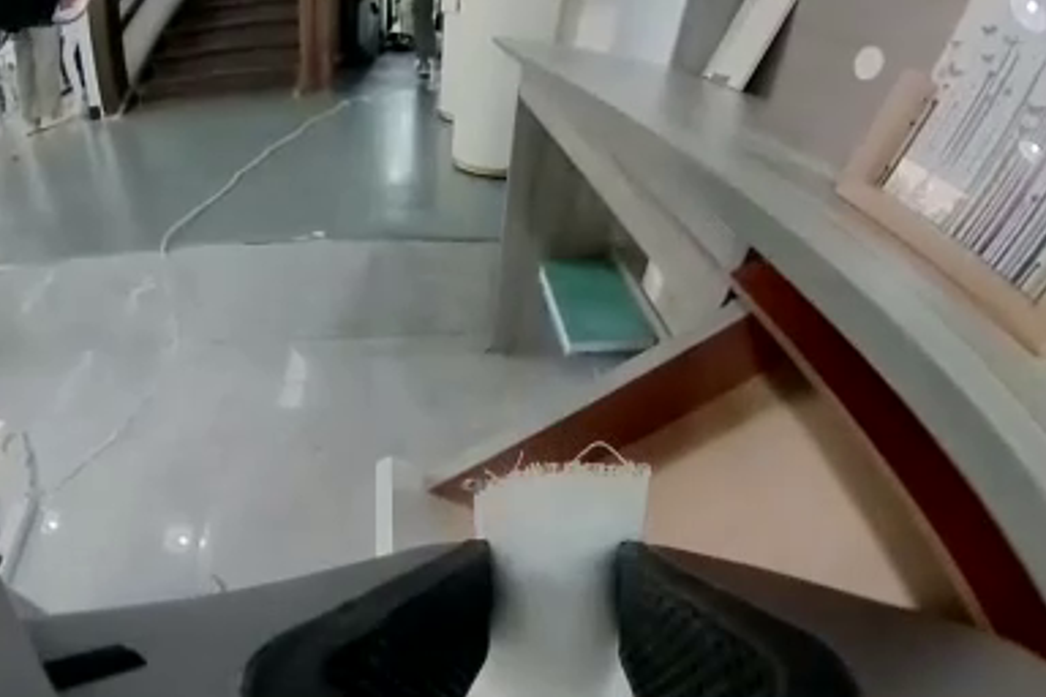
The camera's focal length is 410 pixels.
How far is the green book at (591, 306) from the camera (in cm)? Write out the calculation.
Actual size ≈ 19.2 cm
Opposite edges: (548, 306), (646, 306)
Size in the image = 646 − 548 = 98 px
Distance from the camera = focal length × actual size ÷ size in the image = 410 × 19.2 ÷ 98 = 80.3 cm
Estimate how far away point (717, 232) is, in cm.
18.8
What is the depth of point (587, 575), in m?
0.098
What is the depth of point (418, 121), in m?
1.647
